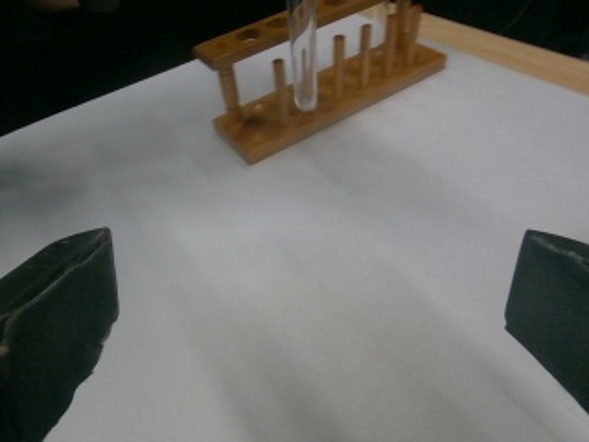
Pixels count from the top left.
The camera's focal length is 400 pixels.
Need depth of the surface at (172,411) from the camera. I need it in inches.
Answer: 8.3 inches
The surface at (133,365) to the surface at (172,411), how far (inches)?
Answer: 1.5 inches
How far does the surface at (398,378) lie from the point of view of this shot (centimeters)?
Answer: 21.6 centimeters
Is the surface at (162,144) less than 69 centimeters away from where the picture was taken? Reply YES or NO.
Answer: YES
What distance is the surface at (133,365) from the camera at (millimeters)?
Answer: 230 millimeters
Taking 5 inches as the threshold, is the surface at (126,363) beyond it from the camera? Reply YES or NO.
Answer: YES
